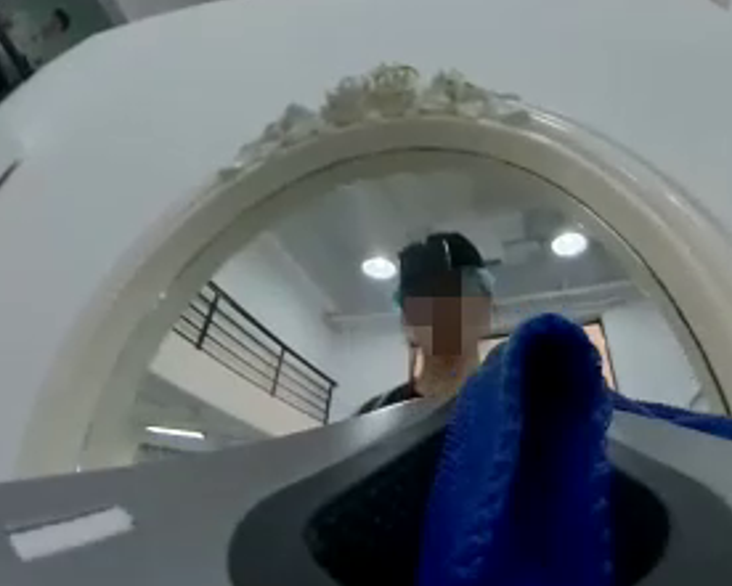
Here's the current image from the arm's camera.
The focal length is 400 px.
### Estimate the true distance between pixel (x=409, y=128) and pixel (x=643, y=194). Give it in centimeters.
22.0

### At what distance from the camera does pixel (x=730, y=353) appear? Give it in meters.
0.156

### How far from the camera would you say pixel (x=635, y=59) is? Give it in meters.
0.345

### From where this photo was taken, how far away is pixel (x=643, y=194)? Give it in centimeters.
20.5

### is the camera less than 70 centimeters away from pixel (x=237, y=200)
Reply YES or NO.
YES.

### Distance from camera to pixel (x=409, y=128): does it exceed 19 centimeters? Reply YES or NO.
YES.

